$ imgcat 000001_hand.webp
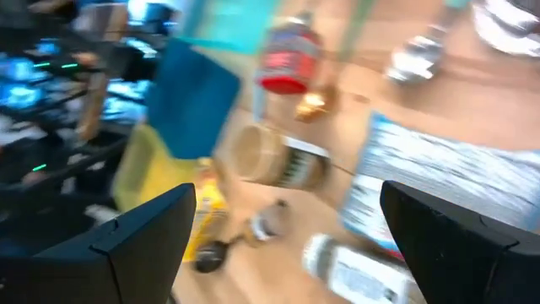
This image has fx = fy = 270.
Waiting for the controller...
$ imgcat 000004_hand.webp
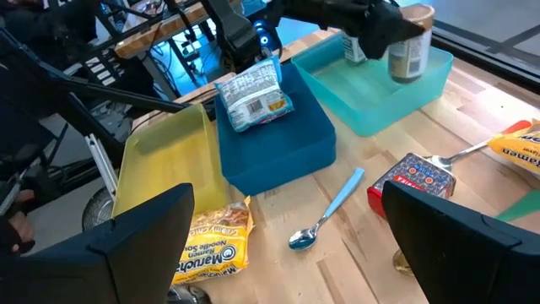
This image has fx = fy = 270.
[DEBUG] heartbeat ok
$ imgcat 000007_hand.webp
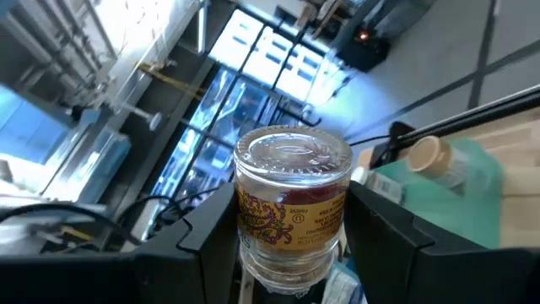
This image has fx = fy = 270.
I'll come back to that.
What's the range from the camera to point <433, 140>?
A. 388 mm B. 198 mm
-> A
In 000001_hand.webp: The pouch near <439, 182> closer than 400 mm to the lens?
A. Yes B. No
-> A
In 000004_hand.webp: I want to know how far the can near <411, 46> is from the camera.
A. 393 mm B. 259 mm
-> A
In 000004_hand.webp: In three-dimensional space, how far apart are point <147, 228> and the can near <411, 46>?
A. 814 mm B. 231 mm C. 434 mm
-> C
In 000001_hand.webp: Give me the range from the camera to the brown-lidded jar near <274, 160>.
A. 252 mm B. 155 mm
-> A
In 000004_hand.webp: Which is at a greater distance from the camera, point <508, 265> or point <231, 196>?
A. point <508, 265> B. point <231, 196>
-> B
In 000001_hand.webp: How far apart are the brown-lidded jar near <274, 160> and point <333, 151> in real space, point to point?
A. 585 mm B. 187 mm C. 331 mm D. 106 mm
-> D
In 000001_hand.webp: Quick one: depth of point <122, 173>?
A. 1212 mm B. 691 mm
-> B
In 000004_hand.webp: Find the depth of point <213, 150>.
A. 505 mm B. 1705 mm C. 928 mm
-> A
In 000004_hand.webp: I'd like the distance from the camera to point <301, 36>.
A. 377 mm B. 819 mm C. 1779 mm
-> B
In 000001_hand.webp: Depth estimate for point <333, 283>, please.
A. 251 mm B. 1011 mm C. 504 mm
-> A
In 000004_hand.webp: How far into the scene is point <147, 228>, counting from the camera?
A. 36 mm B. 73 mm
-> B
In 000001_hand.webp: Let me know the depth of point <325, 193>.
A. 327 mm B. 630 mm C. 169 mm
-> A
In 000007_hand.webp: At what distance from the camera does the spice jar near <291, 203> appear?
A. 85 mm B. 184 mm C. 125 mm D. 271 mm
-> A
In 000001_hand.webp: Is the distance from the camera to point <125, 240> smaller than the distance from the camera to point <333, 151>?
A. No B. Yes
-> B
